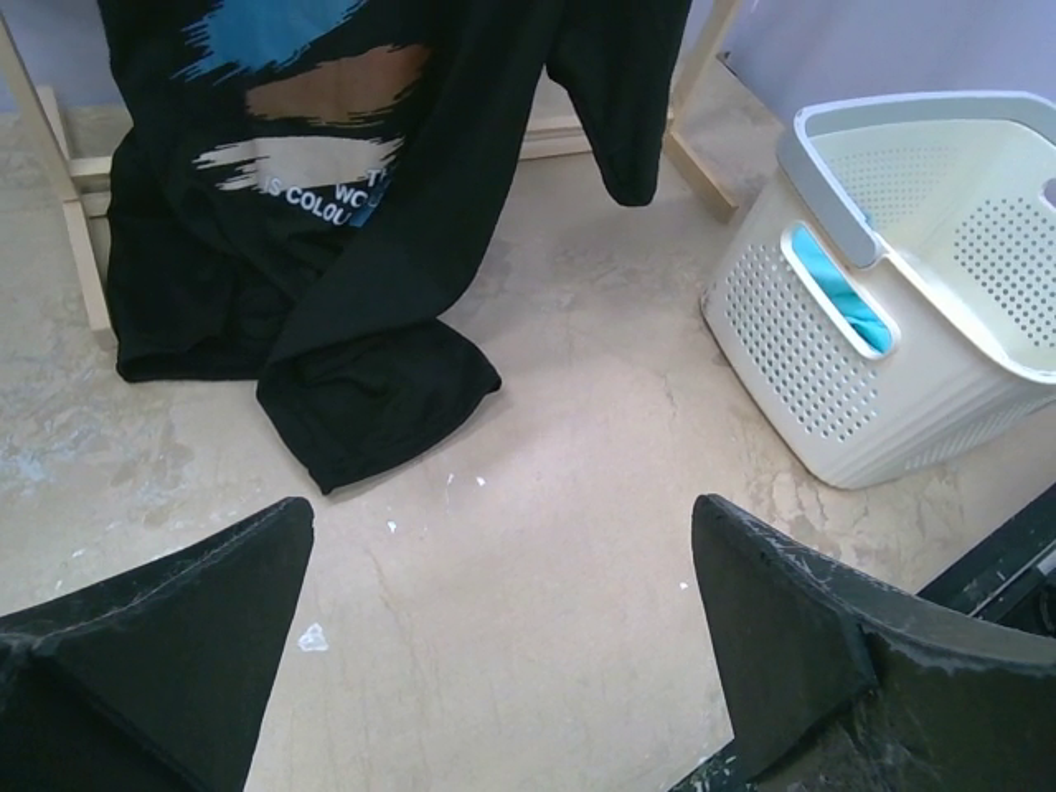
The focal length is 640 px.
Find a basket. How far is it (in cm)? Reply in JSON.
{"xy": [921, 190], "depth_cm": 66.2}
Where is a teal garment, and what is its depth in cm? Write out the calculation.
Location: (815, 259)
Edges: (794, 235), (888, 350)
Span in the image = sqrt((888 - 794)^2 + (350 - 235)^2) = 149 px
True span: about 11.1 cm
Distance = focal length * true span / span in the image = 640 * 11.1 / 149 = 47.7 cm
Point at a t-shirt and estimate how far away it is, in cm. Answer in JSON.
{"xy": [317, 157], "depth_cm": 45.2}
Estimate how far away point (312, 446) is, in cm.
43.5
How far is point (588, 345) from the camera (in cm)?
56.1
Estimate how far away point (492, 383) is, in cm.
49.1
